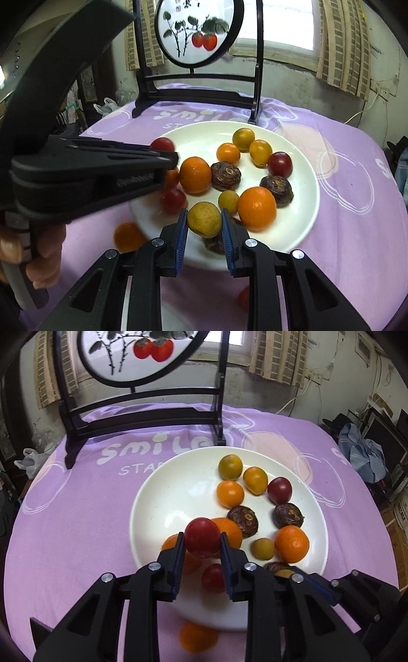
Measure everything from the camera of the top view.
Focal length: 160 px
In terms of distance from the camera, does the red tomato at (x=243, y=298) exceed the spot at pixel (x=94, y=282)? yes
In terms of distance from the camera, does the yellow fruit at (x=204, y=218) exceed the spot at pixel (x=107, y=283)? yes
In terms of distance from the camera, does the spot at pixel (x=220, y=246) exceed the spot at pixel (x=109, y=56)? no
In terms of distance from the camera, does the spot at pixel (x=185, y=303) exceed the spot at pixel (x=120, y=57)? no
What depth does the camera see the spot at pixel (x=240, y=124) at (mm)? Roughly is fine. 284
